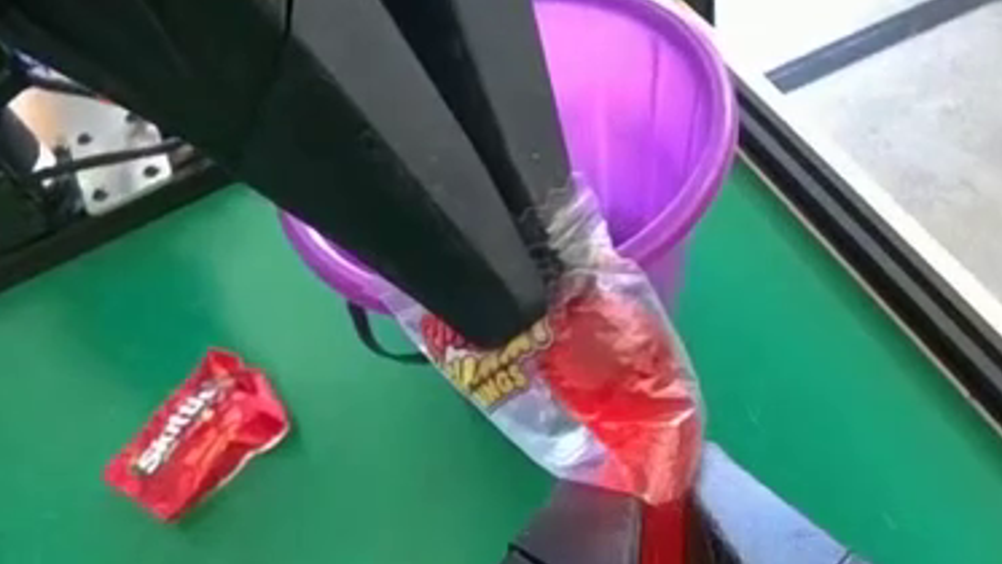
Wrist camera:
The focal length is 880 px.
Guess the length of the red pack @ column 221, row 423. Use centimeters. Tell me briefly.
I'd put the red pack @ column 221, row 423 at 7.7 cm.
